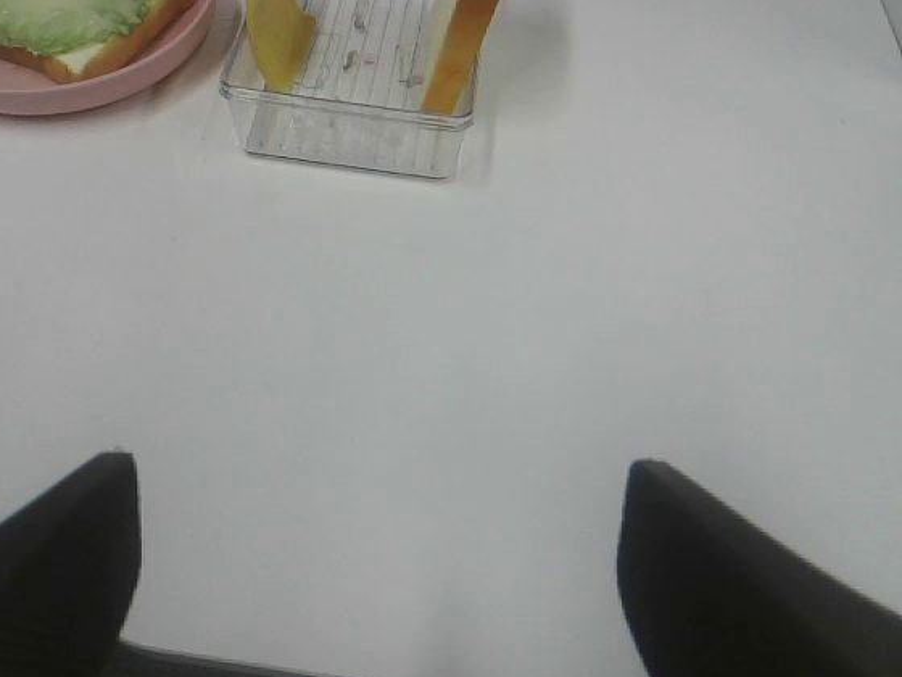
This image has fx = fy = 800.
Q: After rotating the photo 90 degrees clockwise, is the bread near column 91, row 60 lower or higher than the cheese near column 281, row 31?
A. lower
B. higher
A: B
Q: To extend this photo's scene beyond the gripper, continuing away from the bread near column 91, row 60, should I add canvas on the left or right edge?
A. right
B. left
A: A
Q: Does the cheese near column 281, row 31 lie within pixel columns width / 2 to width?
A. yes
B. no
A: B
